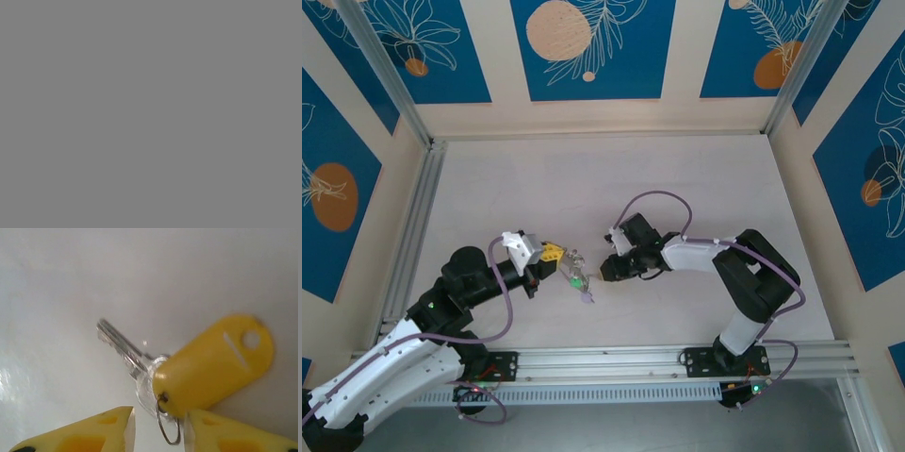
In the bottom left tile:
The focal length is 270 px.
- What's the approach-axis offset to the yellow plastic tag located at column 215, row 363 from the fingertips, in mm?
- 6 mm.
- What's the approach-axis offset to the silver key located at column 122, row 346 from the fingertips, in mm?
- 31 mm.
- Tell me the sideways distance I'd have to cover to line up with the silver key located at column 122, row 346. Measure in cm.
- Left 1.6 cm.
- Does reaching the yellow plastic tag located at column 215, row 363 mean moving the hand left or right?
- Right.
